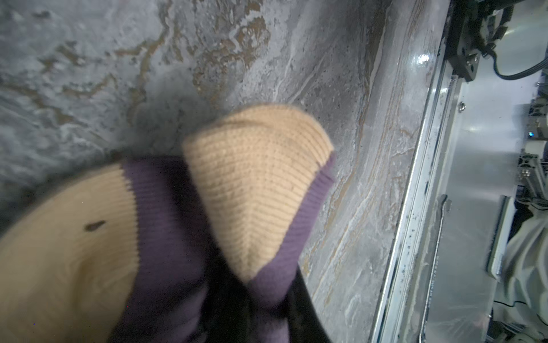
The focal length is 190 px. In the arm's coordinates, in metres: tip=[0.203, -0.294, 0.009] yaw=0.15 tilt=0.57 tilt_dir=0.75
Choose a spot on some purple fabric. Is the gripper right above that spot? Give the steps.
Purple fabric: pixel (269, 285)
Where the gripper would land: (254, 253)
Offset right in the picture ≈ -0.015 m, ignoring height (the point only appears right of the landing spot because of the viewpoint)
Offset up in the picture ≈ 0.019 m, ignoring height (the point only appears below the landing spot because of the viewpoint)
Picture right, in the arm's axes = (cos(yaw), sin(yaw)) = (cos(0.15), sin(0.15)) = (0.989, 0.149)
Picture up, in the arm's axes = (-sin(yaw), cos(yaw)) = (-0.149, 0.989)
Move = offset right * picture right + offset up * picture up = -0.015 * (0.989, 0.149) + 0.019 * (-0.149, 0.989) = (-0.018, 0.017) m
Goal = tip + move = (0.203, -0.294) + (-0.018, 0.017) = (0.185, -0.277) m
Distance to move = sqrt((-0.018)^2 + 0.017^2) = 0.025 m
Lined up (within 0.02 m)? 0.025 >= 0.02, so no
